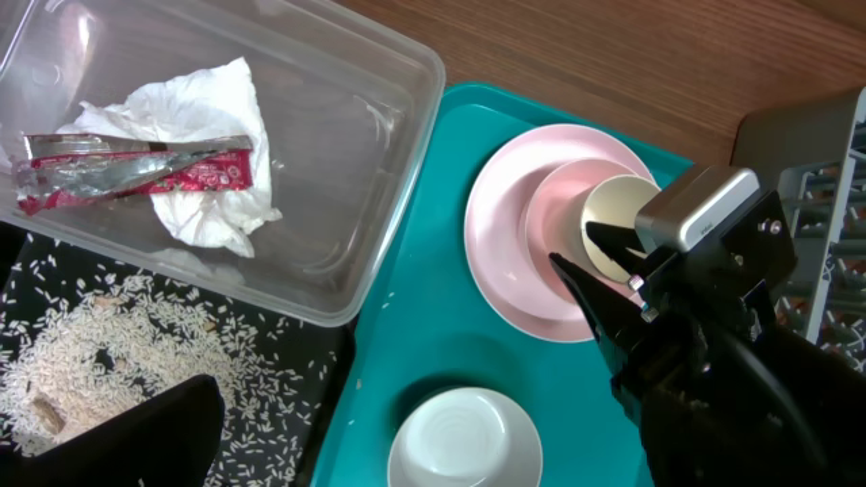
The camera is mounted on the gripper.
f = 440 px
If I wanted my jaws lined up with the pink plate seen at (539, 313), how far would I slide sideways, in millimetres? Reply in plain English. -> Lining my fingers up with the pink plate seen at (539, 313) takes a sideways move of 91 millimetres right.
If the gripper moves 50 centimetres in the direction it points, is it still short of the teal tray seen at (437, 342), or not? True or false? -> false
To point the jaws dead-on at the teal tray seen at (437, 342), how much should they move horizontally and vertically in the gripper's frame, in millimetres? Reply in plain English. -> Aligning the claw with the teal tray seen at (437, 342) in the tool frame takes 3 millimetres right and 169 millimetres down.
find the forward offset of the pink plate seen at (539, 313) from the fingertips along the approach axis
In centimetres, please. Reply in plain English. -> The remaining forward travel before the fingers are even with the pink plate seen at (539, 313) is 24.7 centimetres.
